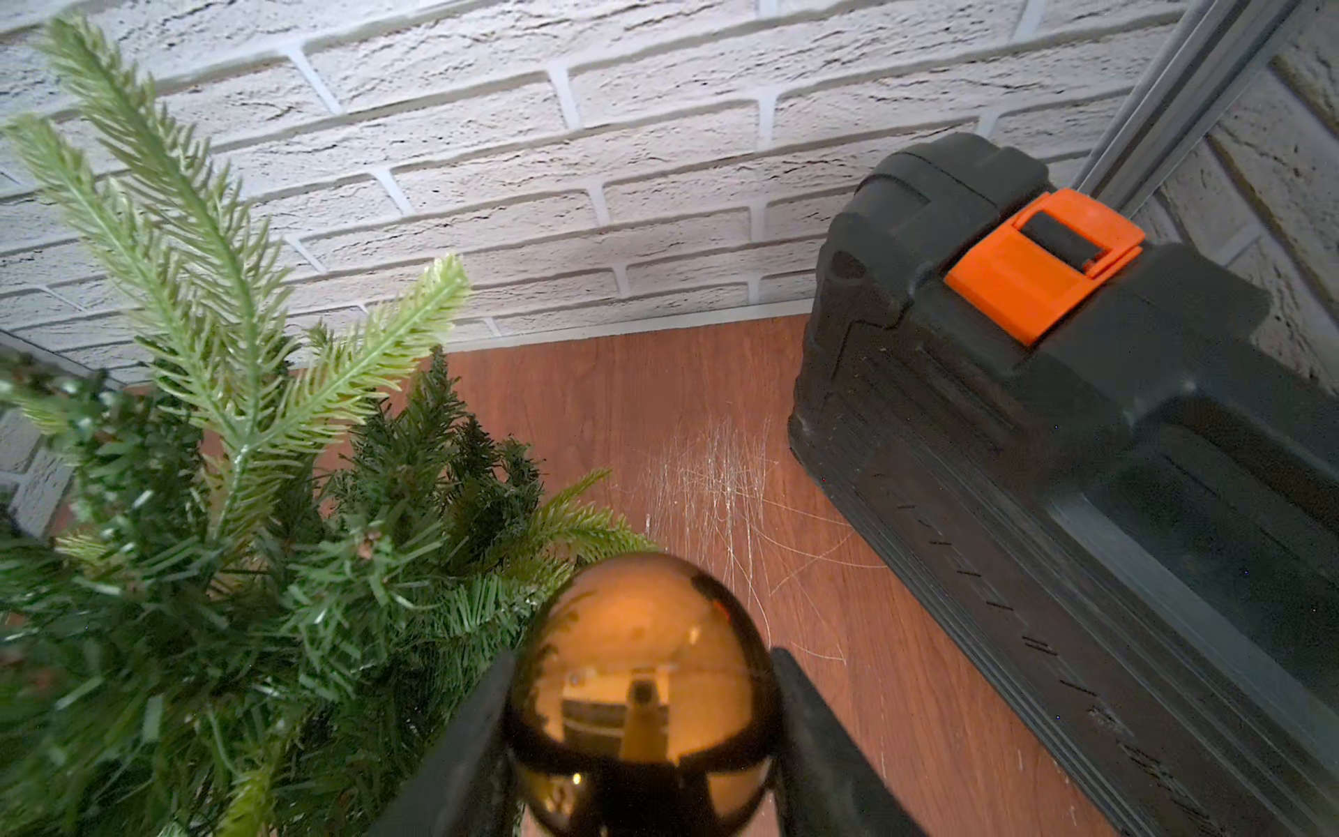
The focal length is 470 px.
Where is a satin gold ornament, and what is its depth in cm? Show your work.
Pixel: (690, 687)
Edges: (510, 695), (778, 695)
Apparent size = 778 - 510 = 268 px
Actual size ~ 4.2 cm
Depth = focal length * actual size / apparent size = 470 * 4.2 / 268 = 7.4 cm
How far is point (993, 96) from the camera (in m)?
0.326
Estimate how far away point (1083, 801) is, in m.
0.305
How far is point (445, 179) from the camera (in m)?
0.391
